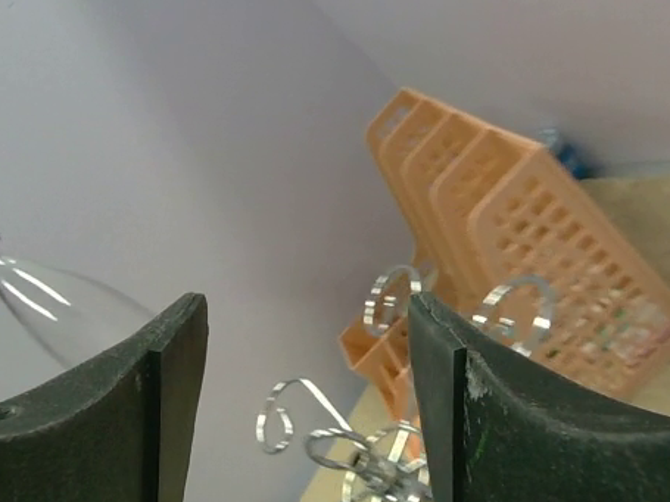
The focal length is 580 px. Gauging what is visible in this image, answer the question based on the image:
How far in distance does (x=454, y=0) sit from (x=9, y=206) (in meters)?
0.607

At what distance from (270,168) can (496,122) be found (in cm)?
34.7

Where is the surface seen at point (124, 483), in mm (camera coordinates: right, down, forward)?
(-31, 34, 83)

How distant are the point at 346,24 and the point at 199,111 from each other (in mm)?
259

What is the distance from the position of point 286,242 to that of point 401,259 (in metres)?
0.204

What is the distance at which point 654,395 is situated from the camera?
56.0 cm

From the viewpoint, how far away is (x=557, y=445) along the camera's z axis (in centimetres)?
6.1

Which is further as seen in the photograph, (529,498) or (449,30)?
(449,30)

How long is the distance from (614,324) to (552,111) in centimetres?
35.0

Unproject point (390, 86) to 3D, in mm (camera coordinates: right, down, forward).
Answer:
(88, -263, 920)

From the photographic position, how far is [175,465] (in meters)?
0.114

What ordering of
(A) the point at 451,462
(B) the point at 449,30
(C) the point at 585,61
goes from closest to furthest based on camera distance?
(A) the point at 451,462 < (C) the point at 585,61 < (B) the point at 449,30

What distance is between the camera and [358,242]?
92.0 centimetres

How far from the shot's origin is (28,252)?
28.55 inches

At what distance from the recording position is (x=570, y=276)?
0.504 meters

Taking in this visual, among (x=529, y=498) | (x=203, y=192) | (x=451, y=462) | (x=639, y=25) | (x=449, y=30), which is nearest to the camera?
(x=529, y=498)

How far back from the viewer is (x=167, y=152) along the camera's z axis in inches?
30.79

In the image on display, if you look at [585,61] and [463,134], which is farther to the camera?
[585,61]

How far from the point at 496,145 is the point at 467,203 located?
0.060m

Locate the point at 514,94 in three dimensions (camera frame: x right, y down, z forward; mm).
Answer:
(243, -212, 788)

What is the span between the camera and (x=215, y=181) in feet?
2.673

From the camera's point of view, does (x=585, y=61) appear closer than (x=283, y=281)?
Yes

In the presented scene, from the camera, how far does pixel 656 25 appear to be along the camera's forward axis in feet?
1.887
